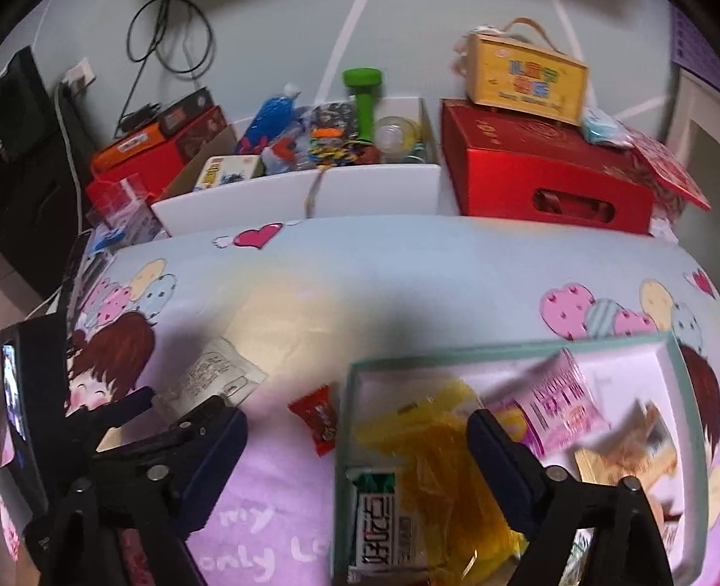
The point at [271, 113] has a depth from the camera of 47.8 centimeters.
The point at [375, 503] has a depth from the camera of 13.3 centimeters.
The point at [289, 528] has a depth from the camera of 14.8 centimeters.
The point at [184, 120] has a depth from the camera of 44.8 centimeters.
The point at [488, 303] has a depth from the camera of 23.9 centimeters.
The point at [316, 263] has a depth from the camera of 28.7 centimeters.
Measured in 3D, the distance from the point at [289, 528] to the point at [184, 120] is 65.2 centimeters.
